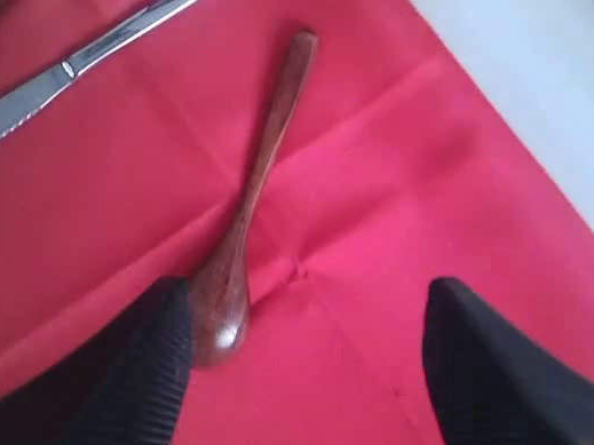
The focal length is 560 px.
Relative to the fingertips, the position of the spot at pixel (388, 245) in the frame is higher.
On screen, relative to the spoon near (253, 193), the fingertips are lower.
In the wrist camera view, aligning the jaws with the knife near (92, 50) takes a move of 0.106 metres to the left and 0.026 metres up.
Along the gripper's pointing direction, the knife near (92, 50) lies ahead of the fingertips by 0.187 metres.
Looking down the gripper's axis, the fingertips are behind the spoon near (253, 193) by 0.157 metres.
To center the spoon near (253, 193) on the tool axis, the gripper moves 0.025 metres to the left and 0.040 metres down.
